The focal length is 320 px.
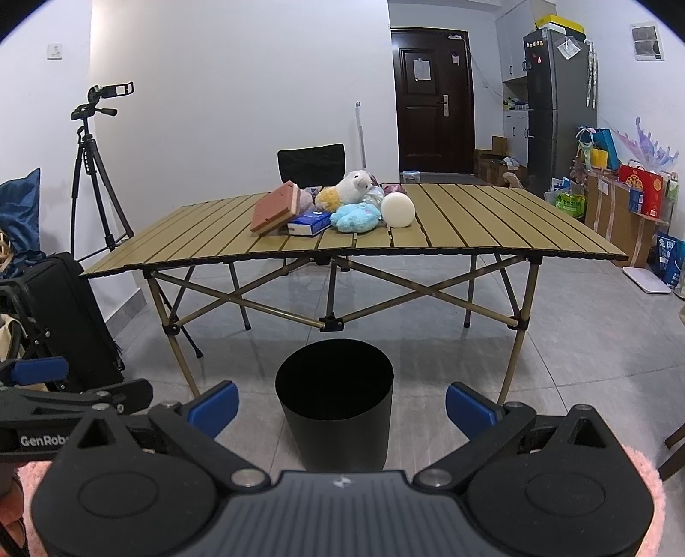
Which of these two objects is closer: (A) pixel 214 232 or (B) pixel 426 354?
(A) pixel 214 232

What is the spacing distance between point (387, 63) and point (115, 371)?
2.193 m

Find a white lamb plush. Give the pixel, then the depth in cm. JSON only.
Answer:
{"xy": [355, 186], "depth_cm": 57.1}

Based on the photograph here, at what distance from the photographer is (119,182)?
2.121 m

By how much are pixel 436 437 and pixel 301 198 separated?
643 millimetres

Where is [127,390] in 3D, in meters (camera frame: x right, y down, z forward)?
(-0.118, 0.044, 0.140)

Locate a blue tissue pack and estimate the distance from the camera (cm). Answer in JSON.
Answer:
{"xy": [309, 223], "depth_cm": 54.1}

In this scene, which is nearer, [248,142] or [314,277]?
[314,277]

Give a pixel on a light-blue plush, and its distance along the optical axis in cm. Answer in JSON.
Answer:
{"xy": [356, 217], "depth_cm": 52.5}

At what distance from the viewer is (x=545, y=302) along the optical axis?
1196mm

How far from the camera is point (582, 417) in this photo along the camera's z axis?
72 mm

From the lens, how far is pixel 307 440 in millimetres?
545

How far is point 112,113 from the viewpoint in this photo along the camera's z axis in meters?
0.687

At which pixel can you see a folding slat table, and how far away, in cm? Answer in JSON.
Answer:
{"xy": [471, 223], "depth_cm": 56.9}

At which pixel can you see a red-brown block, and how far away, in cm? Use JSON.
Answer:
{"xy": [274, 208], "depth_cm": 54.7}

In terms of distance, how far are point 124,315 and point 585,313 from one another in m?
2.133

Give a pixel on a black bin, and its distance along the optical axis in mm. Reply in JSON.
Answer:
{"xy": [335, 402], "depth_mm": 742}

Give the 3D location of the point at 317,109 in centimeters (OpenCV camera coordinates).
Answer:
(-17.4, -132.1, 180.4)

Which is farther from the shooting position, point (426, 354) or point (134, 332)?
point (134, 332)

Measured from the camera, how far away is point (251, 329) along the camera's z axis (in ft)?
3.947

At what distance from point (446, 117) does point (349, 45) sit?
2620mm

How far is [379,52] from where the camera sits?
1.553 m

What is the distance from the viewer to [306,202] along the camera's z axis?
2.057 feet
